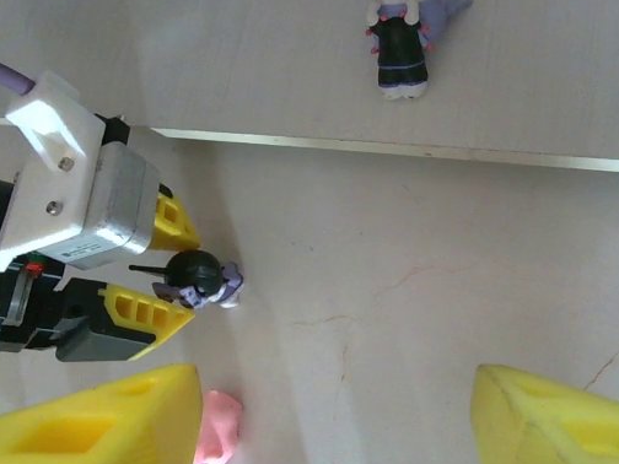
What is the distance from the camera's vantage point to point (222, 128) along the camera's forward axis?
0.907 ft

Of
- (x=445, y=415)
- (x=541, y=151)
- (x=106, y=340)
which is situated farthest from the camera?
(x=445, y=415)

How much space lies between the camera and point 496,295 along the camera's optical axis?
0.857 feet

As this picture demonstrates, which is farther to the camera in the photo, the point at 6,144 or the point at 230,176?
the point at 6,144

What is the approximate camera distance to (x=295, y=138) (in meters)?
0.257

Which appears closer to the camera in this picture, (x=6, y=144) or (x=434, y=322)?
(x=434, y=322)

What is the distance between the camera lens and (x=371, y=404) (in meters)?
0.278

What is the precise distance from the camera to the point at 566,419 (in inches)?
2.74

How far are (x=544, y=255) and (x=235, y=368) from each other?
201 mm

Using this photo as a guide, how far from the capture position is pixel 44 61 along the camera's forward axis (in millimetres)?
357

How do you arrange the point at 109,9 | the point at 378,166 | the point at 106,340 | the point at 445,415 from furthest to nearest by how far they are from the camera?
the point at 109,9 > the point at 378,166 > the point at 445,415 > the point at 106,340

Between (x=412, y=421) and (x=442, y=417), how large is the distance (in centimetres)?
1.7

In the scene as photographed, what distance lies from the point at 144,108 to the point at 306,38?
11.4 cm

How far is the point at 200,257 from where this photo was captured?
29.3 cm

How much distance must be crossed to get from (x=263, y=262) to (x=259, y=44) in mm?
137

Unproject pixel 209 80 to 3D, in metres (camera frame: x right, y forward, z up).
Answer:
(-0.060, 0.288, 0.091)

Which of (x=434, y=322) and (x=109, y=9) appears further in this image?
(x=109, y=9)

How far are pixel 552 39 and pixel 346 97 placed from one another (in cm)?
9.9

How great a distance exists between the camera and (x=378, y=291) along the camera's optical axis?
289 mm

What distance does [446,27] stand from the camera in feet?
0.759

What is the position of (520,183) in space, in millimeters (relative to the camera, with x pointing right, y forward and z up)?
(119, 267, 27)

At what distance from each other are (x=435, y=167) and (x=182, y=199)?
186mm

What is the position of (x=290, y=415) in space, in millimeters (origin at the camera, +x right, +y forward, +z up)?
(-11, 297, -111)
